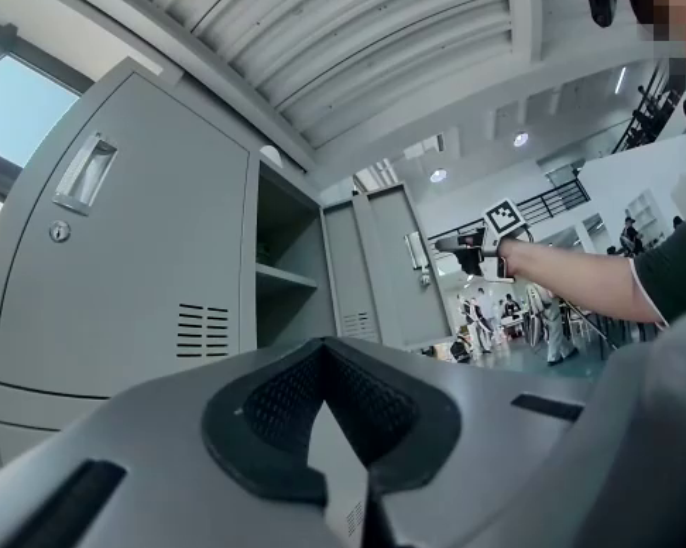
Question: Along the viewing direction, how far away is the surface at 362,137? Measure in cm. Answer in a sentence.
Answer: In camera coordinates, the surface at 362,137 has a depth of 138.3 cm.

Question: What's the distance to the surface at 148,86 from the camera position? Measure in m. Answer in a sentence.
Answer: In this image, the depth of the surface at 148,86 is roughly 0.169 m.

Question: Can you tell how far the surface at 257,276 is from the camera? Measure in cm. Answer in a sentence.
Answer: From where the picture was taken, the surface at 257,276 is about 41.6 cm away.

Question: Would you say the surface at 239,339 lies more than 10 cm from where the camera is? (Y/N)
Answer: Y

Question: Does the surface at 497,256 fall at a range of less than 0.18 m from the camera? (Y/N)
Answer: N

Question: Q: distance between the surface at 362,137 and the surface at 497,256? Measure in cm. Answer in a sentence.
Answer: From the surface at 362,137 to the surface at 497,256 it is 140.4 cm.

